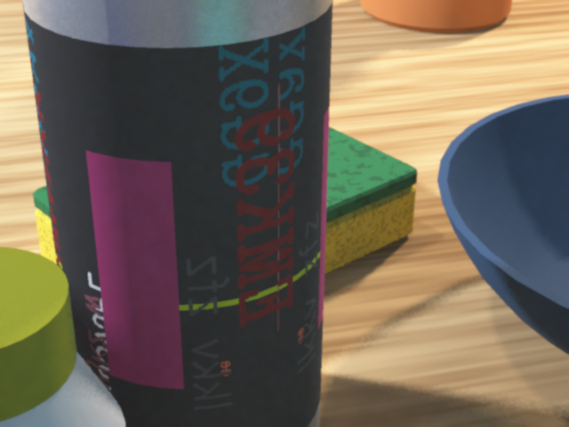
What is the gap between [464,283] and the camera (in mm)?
331

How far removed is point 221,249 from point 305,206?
22 mm

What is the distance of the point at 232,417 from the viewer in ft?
0.739

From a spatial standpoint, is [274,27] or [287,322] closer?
[274,27]

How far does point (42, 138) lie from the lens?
209 millimetres

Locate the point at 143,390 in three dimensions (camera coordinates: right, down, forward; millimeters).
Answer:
(-32, 40, 221)

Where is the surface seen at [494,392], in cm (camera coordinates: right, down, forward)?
(6.0, 5.2, 28.2)

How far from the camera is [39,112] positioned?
20.6cm

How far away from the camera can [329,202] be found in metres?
0.324

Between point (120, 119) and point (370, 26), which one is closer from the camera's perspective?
point (120, 119)

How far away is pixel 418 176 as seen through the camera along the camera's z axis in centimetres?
39.9

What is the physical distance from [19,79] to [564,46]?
0.289 metres

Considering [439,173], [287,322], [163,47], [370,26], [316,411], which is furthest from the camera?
[370,26]

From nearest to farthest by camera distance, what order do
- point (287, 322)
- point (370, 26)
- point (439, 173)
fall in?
point (287, 322)
point (439, 173)
point (370, 26)

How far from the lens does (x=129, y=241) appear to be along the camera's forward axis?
202 mm

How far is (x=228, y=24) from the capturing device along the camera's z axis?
0.589 ft

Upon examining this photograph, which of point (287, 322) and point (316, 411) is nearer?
point (287, 322)

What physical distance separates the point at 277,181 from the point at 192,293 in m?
0.030

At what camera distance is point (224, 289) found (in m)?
0.208

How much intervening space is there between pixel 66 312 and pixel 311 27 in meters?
0.078

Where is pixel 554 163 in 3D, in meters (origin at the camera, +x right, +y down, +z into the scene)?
(0.097, -0.018, 0.352)

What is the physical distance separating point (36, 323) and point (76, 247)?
0.067 metres

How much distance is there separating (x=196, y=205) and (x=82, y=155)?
25 millimetres
